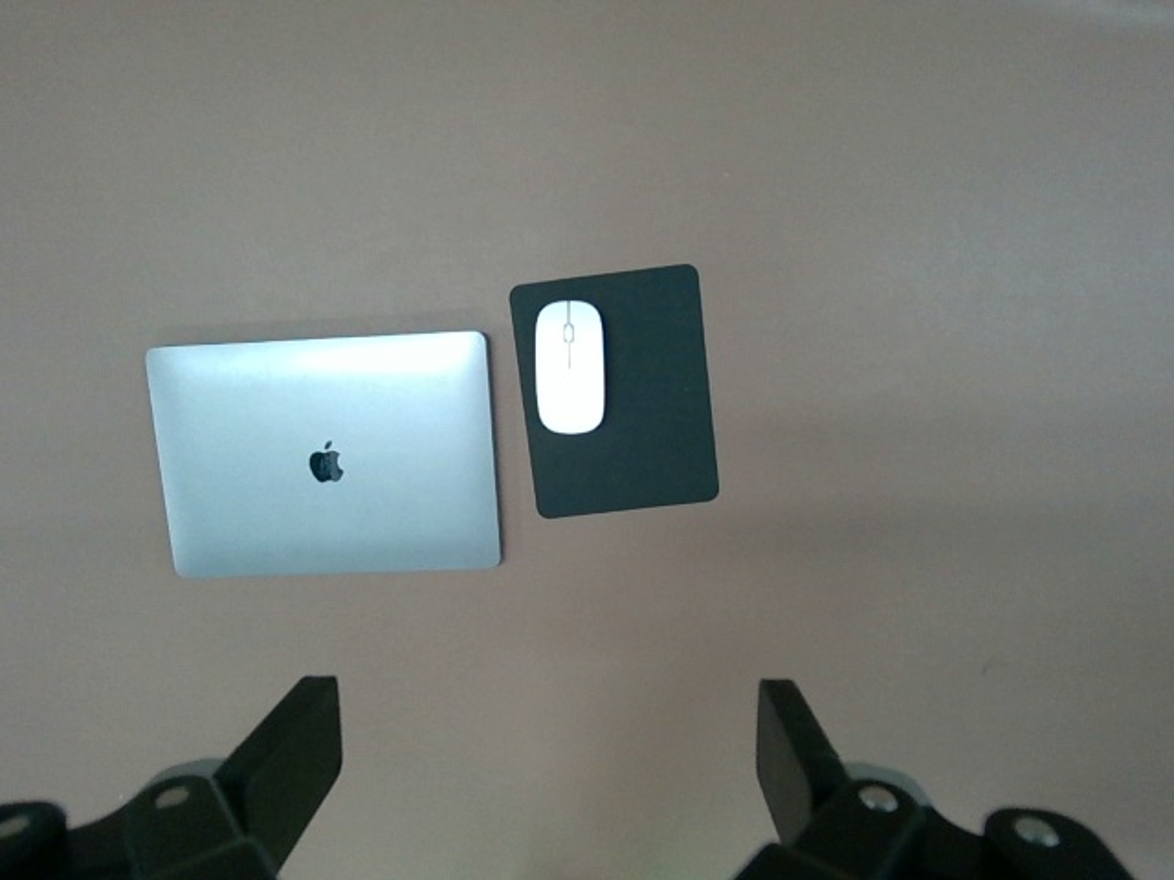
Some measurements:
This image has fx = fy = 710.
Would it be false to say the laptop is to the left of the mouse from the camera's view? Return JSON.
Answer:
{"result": "no"}
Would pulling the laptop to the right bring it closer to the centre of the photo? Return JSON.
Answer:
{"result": "yes"}
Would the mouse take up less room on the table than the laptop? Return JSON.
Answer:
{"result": "yes"}
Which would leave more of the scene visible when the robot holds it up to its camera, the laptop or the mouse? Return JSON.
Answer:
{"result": "the mouse"}
